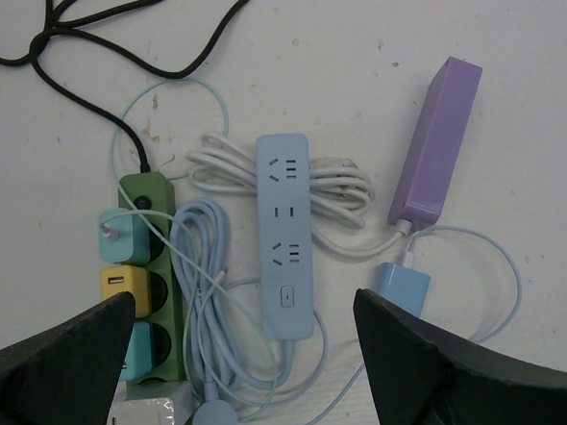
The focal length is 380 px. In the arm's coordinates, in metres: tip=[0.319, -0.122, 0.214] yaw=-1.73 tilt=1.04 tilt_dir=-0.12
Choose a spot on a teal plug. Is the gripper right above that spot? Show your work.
Teal plug: at (123, 235)
Spot straight below the gripper: (265, 302)
Error right in the image ≈ -0.108 m
Error up in the image ≈ 0.050 m
Image right, in the arm's axes = (cos(yaw), sin(yaw)) = (cos(-1.73), sin(-1.73)) = (-0.159, -0.987)
Image up, in the arm's axes = (-sin(yaw), cos(yaw)) = (0.987, -0.159)
Move = error right × image right + error up × image up = -0.108 × (-0.159, -0.987) + 0.050 × (0.987, -0.159) = (0.067, 0.099) m
New position = tip + move = (0.319, -0.122) + (0.067, 0.099) = (0.386, -0.023) m
Distance to move = √(0.067² + 0.099²) = 0.120 m
Lined up (within 0.02 m)? 0.120 ≥ 0.02, so no
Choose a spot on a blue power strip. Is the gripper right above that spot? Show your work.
Blue power strip: at (282, 154)
Spot straight below the gripper: (265, 302)
Error right in the image ≈ 0.014 m
Error up in the image ≈ 0.120 m
Image right, in the arm's axes = (cos(yaw), sin(yaw)) = (cos(-1.73), sin(-1.73)) = (-0.159, -0.987)
Image up, in the arm's axes = (-sin(yaw), cos(yaw)) = (0.987, -0.159)
Move = error right × image right + error up × image up = 0.014 × (-0.159, -0.987) + 0.120 × (0.987, -0.159) = (0.116, -0.033) m
New position = tip + move = (0.319, -0.122) + (0.116, -0.033) = (0.435, -0.155) m
Distance to move = √(0.116² + (-0.033)²) = 0.121 m
Lined up (within 0.02 m)? 0.121 ≥ 0.02, so no
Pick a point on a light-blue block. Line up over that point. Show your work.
Light-blue block: at (138, 362)
Spot straight below the gripper: (265, 302)
Error right in the image ≈ -0.092 m
Error up in the image ≈ -0.045 m
Image right, in the arm's axes = (cos(yaw), sin(yaw)) = (cos(-1.73), sin(-1.73)) = (-0.159, -0.987)
Image up, in the arm's axes = (-sin(yaw), cos(yaw)) = (0.987, -0.159)
Move = error right × image right + error up × image up = -0.092 × (-0.159, -0.987) + (-0.045) × (0.987, -0.159) = (-0.030, 0.098) m
New position = tip + move = (0.319, -0.122) + (-0.030, 0.098) = (0.289, -0.024) m
Distance to move = √((-0.030)² + 0.098²) = 0.102 m
Lined up before the move (within 0.02 m)? 0.102 ≥ 0.02, so no
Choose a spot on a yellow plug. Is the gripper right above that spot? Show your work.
Yellow plug: at (123, 278)
Spot straight below the gripper: (265, 302)
Error right in the image ≈ -0.105 m
Error up in the image ≈ 0.017 m
Image right, in the arm's axes = (cos(yaw), sin(yaw)) = (cos(-1.73), sin(-1.73)) = (-0.159, -0.987)
Image up, in the arm's axes = (-sin(yaw), cos(yaw)) = (0.987, -0.159)
Move = error right × image right + error up × image up = -0.105 × (-0.159, -0.987) + 0.017 × (0.987, -0.159) = (0.033, 0.101) m
New position = tip + move = (0.319, -0.122) + (0.033, 0.101) = (0.352, -0.021) m
Distance to move = √(0.033² + 0.101²) = 0.106 m
Lined up (within 0.02 m)? 0.106 ≥ 0.02, so no
